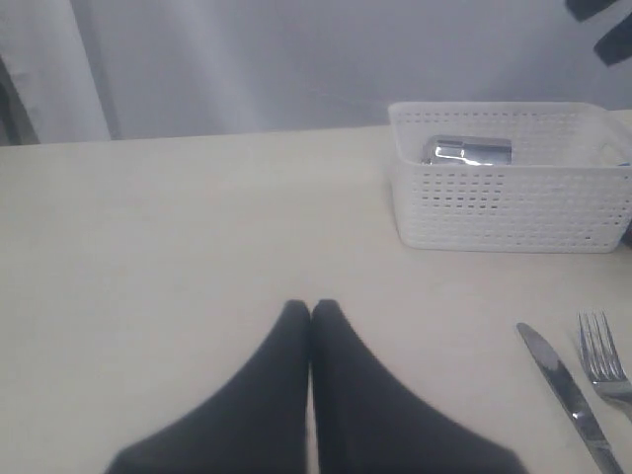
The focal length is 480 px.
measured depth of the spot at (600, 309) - 380 mm.
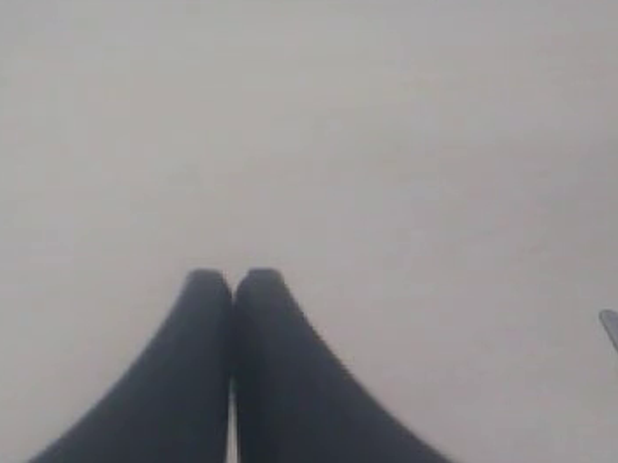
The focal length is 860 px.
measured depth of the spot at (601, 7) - 603 mm.
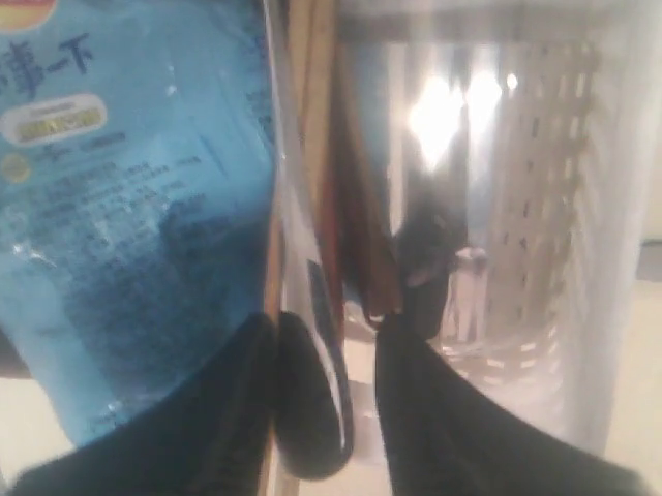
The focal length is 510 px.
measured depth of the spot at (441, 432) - 72 mm.
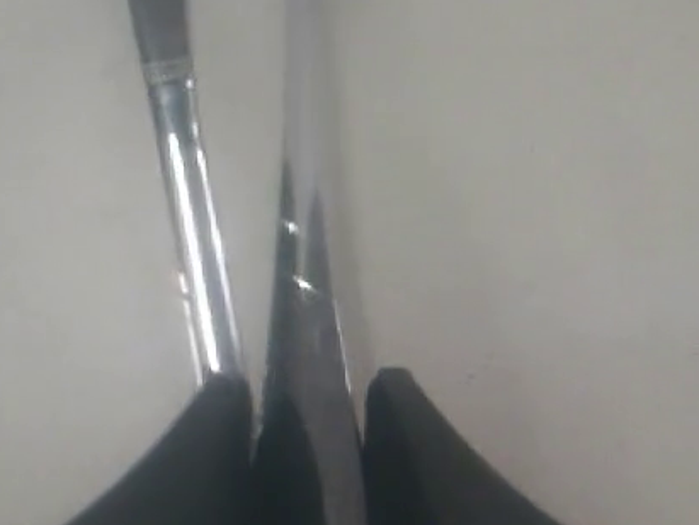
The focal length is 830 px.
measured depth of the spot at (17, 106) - 202 mm.
